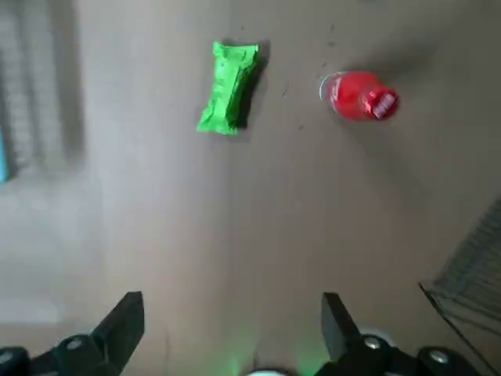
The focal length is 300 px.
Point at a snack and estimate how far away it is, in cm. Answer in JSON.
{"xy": [226, 87], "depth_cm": 39.1}
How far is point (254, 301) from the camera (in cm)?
56.6
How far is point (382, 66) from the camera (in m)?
0.407
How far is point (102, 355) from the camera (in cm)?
10.1
